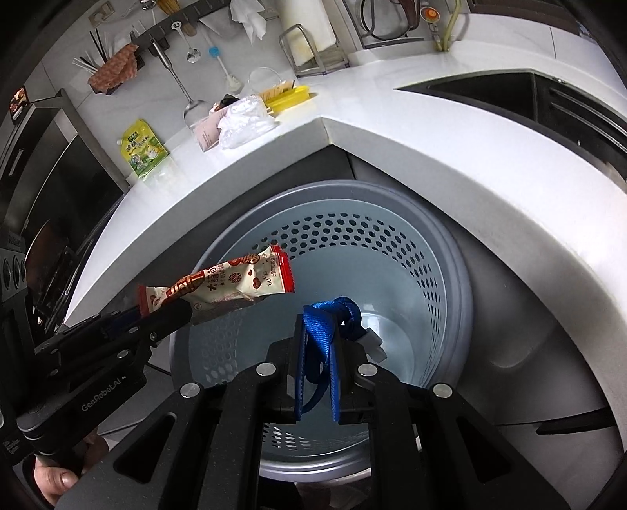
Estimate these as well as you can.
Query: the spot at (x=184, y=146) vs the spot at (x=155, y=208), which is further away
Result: the spot at (x=184, y=146)
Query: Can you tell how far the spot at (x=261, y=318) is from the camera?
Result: around 32.8cm
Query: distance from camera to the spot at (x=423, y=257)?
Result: around 19.5cm
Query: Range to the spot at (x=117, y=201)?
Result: around 56.3cm
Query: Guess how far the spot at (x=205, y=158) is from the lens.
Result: around 28.8cm
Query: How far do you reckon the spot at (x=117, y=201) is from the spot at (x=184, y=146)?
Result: around 30.5cm
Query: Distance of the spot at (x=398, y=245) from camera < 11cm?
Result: no
